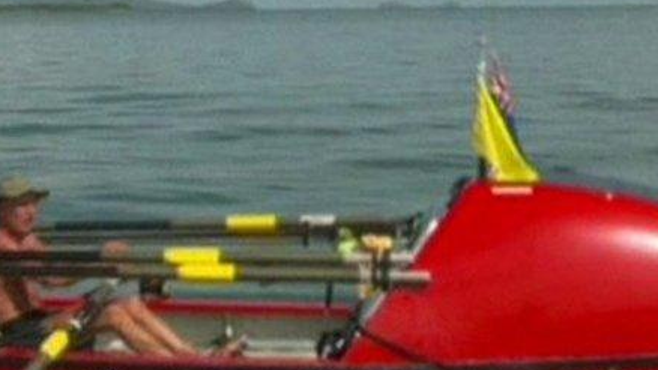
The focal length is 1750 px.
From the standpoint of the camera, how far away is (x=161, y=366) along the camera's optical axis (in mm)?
9797

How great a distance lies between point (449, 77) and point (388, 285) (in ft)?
141

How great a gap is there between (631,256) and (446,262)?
100 cm

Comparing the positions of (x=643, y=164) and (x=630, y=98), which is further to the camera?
(x=630, y=98)

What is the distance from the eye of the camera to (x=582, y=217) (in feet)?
31.8

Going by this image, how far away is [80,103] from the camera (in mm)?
40671

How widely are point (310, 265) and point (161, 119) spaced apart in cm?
2531

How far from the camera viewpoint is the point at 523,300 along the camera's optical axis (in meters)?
9.63

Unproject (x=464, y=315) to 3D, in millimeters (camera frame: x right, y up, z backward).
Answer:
(748, -717, -9691)

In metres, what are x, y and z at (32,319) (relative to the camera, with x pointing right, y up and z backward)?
(-1.85, -0.84, -10.81)

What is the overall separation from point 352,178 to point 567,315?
1473cm

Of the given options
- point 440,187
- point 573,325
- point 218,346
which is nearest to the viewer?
point 573,325

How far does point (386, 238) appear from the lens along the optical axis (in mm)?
11601

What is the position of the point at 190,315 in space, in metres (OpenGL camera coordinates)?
(-0.94, -0.88, -11.84)

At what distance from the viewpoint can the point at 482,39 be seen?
11.2m

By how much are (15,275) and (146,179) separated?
13.9 meters

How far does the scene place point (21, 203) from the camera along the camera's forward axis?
1062 cm

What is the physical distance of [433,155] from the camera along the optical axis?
26981 millimetres

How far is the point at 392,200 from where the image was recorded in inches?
864

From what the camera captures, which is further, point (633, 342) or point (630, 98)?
point (630, 98)

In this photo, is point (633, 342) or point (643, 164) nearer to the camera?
point (633, 342)

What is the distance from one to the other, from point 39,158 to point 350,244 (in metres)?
16.6

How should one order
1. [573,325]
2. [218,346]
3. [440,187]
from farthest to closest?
[440,187] → [218,346] → [573,325]
